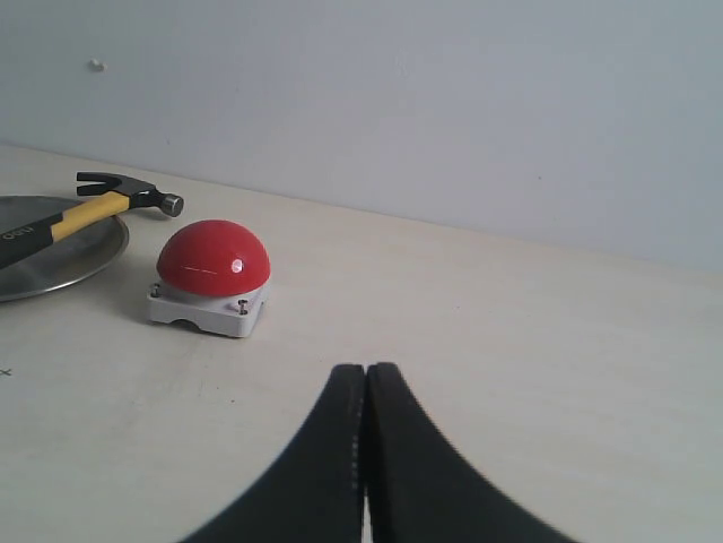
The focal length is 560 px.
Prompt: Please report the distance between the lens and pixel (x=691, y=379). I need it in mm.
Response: It's about 487 mm away.

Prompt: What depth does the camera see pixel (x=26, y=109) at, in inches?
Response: Looks like 28.0 in.

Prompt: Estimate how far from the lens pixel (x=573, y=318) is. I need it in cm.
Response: It's 55.0 cm away.

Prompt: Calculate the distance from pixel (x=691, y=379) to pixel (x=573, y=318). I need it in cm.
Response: Estimated: 11.0 cm.

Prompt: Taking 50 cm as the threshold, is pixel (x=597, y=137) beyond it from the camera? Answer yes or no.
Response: yes

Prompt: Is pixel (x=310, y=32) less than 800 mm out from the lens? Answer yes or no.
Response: yes

